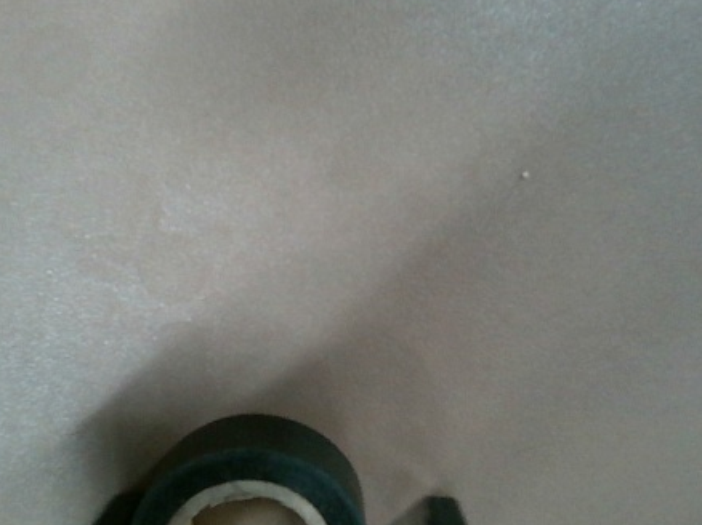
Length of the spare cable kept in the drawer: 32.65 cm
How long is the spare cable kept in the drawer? 32.65 cm
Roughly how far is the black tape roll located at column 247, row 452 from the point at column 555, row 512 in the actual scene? around 0.077 m
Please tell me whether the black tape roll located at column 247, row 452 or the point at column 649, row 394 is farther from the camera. the point at column 649, row 394
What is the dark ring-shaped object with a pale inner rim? A roll of tape
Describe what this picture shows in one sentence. A roll of dark tape with a pale core sits at the bottom edge of a plain greyish-brown surface, with dark gripper parts peeking in beside it and soft shadows above.
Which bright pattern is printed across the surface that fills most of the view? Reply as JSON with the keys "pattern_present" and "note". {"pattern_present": false, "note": "The surface has no bright printed pattern; it is a plain greyish-brown with soft shadows."}
